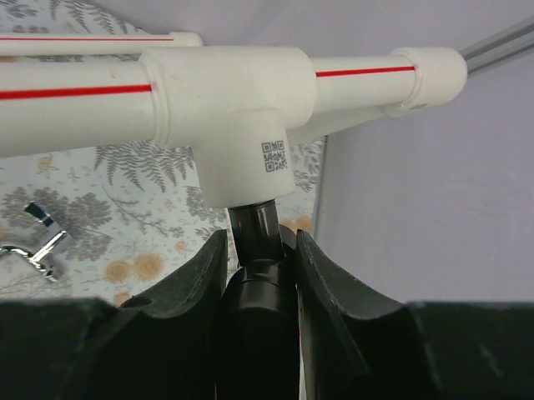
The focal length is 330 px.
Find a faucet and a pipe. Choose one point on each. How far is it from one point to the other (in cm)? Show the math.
Faucet: at (56, 235), depth ≈ 39.4 cm
Pipe: at (68, 106), depth ≈ 8.6 cm
Difference across the image ≈ 21.3 cm
Depth difference = 39.4 - 8.6 = 30.8 cm
Total distance = sqrt(difference across the image^2 + depth difference^2) = sqrt(21.3^2 + 30.8^2) = 37.4 cm
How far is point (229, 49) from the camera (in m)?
0.111
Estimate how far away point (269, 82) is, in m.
0.115
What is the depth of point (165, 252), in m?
0.478
